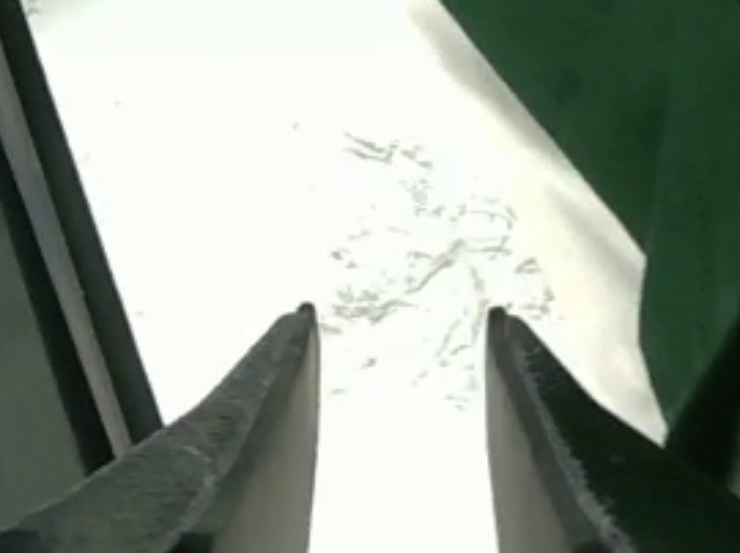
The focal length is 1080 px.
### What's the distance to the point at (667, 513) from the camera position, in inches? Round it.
~3 in

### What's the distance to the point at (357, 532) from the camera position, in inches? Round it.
~11 in

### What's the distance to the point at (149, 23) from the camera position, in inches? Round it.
~12 in

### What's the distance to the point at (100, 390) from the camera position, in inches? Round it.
~13 in

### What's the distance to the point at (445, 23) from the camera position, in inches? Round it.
~10 in

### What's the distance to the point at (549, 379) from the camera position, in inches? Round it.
~5 in

